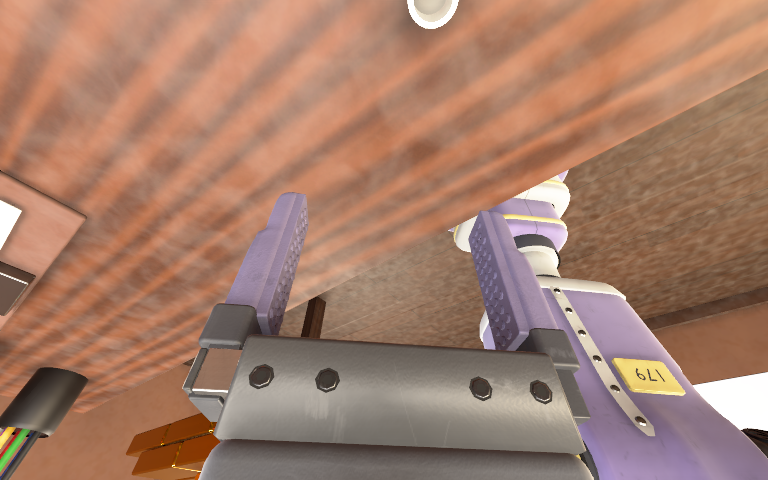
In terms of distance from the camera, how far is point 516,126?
31.5 centimetres

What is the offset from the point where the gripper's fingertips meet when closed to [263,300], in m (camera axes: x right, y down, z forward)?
(-0.037, 0.026, -0.044)

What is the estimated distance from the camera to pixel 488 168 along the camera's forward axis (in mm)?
351

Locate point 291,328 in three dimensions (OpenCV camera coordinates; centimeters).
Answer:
(-66.6, 63.7, 224.9)

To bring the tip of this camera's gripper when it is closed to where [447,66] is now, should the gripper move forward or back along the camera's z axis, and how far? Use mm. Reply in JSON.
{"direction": "forward", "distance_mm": 148}

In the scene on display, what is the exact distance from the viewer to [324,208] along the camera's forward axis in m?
0.397

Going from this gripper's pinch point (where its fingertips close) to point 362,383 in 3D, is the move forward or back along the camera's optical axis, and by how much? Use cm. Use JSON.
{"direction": "back", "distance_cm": 6.7}

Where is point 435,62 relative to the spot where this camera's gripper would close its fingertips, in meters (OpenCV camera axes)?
(0.042, -0.147, 0.146)

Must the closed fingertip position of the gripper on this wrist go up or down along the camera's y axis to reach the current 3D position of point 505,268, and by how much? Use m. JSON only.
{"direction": "down", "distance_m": 0.019}

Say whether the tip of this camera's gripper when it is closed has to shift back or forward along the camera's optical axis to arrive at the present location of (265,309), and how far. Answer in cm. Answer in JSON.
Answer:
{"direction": "back", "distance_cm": 4.6}

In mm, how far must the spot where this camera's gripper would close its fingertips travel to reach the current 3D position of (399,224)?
284

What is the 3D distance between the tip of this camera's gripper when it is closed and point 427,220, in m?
0.283

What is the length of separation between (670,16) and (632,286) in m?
2.036

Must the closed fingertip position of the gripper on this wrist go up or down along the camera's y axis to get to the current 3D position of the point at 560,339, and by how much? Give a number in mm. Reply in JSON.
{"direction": "down", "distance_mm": 37}

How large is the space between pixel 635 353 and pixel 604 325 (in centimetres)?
4.3

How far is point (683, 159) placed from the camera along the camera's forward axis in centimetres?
123.2

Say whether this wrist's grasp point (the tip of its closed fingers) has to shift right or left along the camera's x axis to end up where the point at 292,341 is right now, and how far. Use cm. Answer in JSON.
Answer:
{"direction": "left", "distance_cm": 2.3}

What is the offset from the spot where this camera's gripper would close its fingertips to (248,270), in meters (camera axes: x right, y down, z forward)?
(-0.043, 0.018, -0.038)

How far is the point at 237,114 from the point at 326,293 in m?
1.694

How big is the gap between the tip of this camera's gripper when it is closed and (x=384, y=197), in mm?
256
